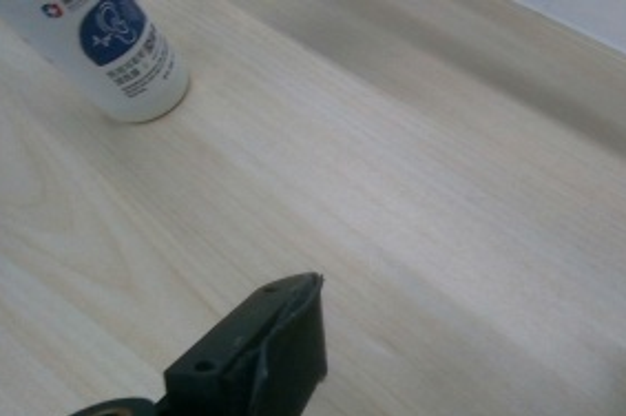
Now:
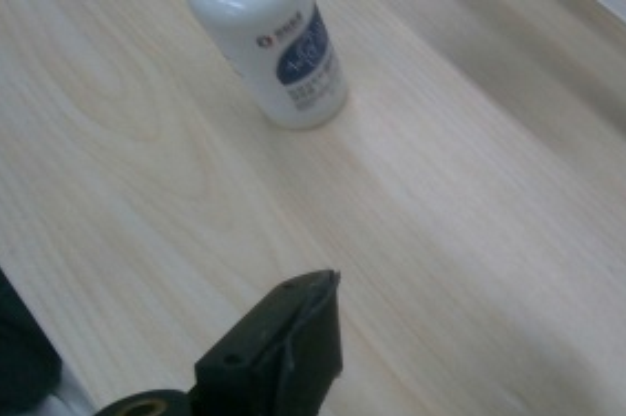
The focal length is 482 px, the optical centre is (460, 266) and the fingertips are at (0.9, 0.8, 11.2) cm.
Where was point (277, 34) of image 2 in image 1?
[66, 2]
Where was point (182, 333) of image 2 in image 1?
[17, 346]
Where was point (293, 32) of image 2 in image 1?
[87, 1]
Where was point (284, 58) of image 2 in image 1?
[85, 32]
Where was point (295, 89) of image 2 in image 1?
[114, 70]
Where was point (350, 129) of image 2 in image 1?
[194, 114]
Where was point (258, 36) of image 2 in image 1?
[44, 4]
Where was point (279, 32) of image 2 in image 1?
[69, 1]
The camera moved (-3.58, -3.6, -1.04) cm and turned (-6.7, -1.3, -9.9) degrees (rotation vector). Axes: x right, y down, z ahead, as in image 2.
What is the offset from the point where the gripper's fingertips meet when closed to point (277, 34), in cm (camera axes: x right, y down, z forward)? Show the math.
Match in image 1: (66, 2)
Lens distortion: small
Without the rotation = (66, 2) rotated by (6.7, 1.3, 9.9) degrees = (111, -140)
Disparity in y = -140 - 34 = -174 px
Pixels from centre = -140 - 266 = -406 px
Depth = (focal length * move down - pixels from centre * move ahead) / disparity = (482 * (-3.6) - (-406) * (-1.04)) / (-174) = (-1735.2 - 422.24) / (-174) = -2157.44 / (-174) = 12.4 cm
Right of the camera = (x - centre x) * depth / focal length = (277 - 460) * 12.4 / 482 = -4.7 cm
Down from the camera = (y - centre y) * depth / focal length = (34 - 266) * 12.4 / 482 = -6.0 cm
From the fingertips = (right, down, depth) - fingertips = (-4.7, -6.0, 12.4) - (0.9, 0.8, 11.2) = (-5.6, -6.8, 1.2) cm
Would the fingertips close on that exact spot? no
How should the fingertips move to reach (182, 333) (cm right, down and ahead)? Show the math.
Match in image 1: (17, 346)
Lens distortion: small
Without the rotation = (17, 346) rotated by (6.7, 1.3, 9.9) degrees = (36, 214)
Disparity in x = 36 - 182 = -146 px
Pixels from centre = 36 - 460 = -424 px
Depth = (focal length * move right - pixels from centre * move ahead) / disparity = (482 * (-3.58) - (-424) * (-1.04)) / (-146) = (-1725.56 - 440.96) / (-146) = -2166.52 / (-146) = 14.8 cm
Right of the camera = (x - centre x) * depth / focal length = (182 - 460) * 14.8 / 482 = -8.5 cm
Down from the camera = (y - centre y) * depth / focal length = (333 - 266) * 14.8 / 482 = 2.1 cm
From the fingertips = (right, down, depth) - fingertips = (-8.5, 2.1, 14.8) - (0.9, 0.8, 11.2) = (-9.4, 1.3, 3.6) cm
Would the fingertips close on that exact spot? no
